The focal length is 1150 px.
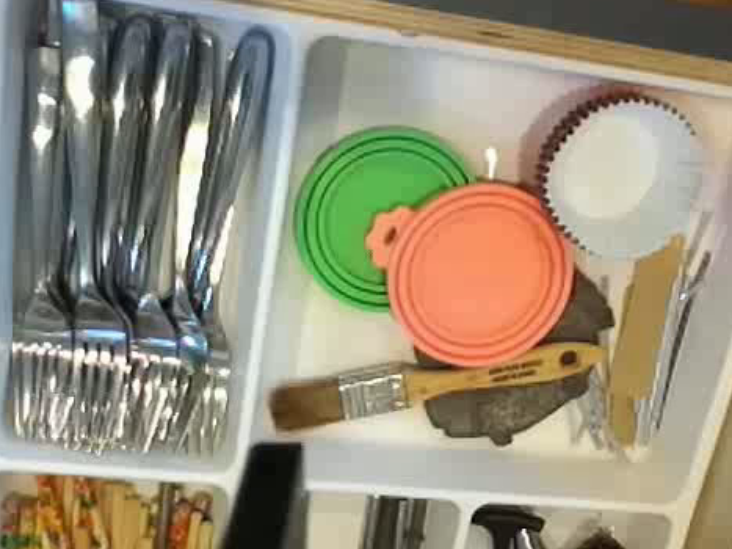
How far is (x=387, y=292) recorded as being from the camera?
0.555 meters

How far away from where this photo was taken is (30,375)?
0.530 meters

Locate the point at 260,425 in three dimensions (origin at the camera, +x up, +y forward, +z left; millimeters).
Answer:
(-76, 571, 52)

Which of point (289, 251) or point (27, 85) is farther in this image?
point (289, 251)

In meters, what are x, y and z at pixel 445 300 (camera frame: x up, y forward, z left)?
(-0.013, 0.561, -0.039)

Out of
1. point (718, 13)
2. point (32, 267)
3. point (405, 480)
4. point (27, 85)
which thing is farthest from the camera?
point (405, 480)

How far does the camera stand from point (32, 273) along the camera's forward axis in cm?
52.8

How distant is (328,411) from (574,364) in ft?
0.420

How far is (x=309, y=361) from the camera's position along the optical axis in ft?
1.892

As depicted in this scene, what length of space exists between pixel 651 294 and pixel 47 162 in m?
0.300

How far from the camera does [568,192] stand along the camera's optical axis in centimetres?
53.4

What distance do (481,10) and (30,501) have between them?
1.071ft

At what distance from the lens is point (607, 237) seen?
1.788ft

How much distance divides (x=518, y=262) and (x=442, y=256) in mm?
38

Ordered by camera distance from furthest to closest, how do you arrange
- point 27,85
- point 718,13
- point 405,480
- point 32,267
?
point 405,480
point 32,267
point 27,85
point 718,13

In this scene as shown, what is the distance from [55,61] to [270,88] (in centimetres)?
9.1

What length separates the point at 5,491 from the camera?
56.4 centimetres

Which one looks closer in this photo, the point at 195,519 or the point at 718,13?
the point at 718,13

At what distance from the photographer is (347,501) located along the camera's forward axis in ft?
1.995

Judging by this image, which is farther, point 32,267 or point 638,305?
point 638,305

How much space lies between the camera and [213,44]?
1.687ft

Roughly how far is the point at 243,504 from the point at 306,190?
41.0 centimetres

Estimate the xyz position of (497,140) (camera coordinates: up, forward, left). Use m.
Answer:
(0.063, 0.550, -0.063)
